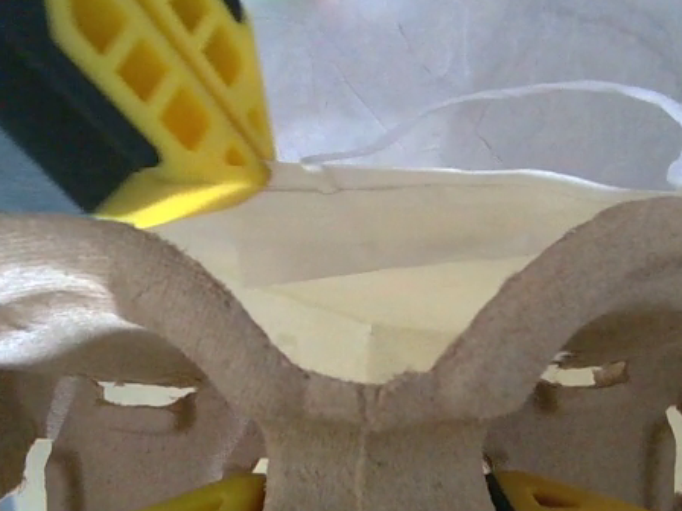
Q: How much distance separates the camera from pixel column 274, row 122?
1) 0.165 meters
2) 0.458 meters
3) 0.275 meters
A: 2
Q: Looking at this photo, what's the depth of the brown pulp cup carrier at column 376, row 507?
1) 0.570 meters
2) 0.064 meters
3) 0.275 meters
4) 0.132 meters
A: 2
Q: Measure the straight-line distance from the brown pulp cup carrier at column 376, row 507 to pixel column 17, row 92.
1) 0.083 meters
2) 0.028 meters
3) 0.017 meters
4) 0.049 meters
A: 1
Q: depth from camera for pixel column 110, row 215
1) 0.012 meters
2) 0.057 meters
3) 0.122 meters
4) 0.027 meters
A: 3
Q: distance from camera to pixel column 286, row 390?
1) 0.032 meters
2) 0.007 meters
3) 0.066 meters
4) 0.015 meters
A: 3
Q: Pixel column 286, row 390 from pixel column 221, row 301, distance?
A: 0.013 meters
Q: I want to know how far pixel column 17, row 92 is from the camera.
1) 0.200 meters
2) 0.097 meters
A: 2
Q: How far from the camera would you say pixel column 666, row 41 is?
1) 0.377 meters
2) 0.532 meters
A: 1
